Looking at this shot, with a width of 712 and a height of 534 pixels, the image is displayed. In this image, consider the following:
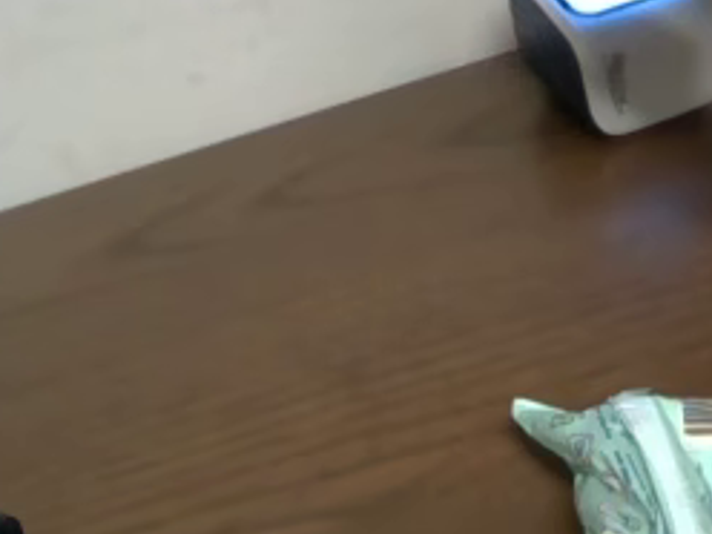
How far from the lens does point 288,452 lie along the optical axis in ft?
1.157

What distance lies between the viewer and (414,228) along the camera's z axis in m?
0.460

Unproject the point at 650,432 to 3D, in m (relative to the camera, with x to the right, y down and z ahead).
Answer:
(0.087, 0.049, 0.270)

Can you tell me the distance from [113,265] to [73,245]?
0.138 feet

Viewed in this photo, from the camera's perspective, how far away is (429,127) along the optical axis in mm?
547

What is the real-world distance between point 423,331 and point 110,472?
13.3 centimetres

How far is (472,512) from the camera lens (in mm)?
308

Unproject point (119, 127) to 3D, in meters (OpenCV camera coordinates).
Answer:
(-0.141, -0.085, 0.582)

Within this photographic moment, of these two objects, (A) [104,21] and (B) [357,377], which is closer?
(B) [357,377]

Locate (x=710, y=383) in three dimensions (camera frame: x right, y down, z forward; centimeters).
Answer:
(12.8, 4.2, 32.6)

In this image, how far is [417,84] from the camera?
0.603 meters

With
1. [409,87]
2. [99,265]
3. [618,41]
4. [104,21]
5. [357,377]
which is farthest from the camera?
[409,87]

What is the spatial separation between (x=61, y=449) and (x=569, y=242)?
231 mm

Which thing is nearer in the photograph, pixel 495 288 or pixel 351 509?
pixel 351 509

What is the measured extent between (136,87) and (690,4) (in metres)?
0.323

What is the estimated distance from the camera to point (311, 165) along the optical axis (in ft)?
1.778

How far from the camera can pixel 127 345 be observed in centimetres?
43.6

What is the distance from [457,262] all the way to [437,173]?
0.086 meters

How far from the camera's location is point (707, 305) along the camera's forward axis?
14.21 inches

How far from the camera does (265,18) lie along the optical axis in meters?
0.570

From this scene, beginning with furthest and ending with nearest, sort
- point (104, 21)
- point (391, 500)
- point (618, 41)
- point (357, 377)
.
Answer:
point (104, 21) → point (618, 41) → point (357, 377) → point (391, 500)

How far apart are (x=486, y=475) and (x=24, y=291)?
284 mm

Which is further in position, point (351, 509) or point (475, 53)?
point (475, 53)
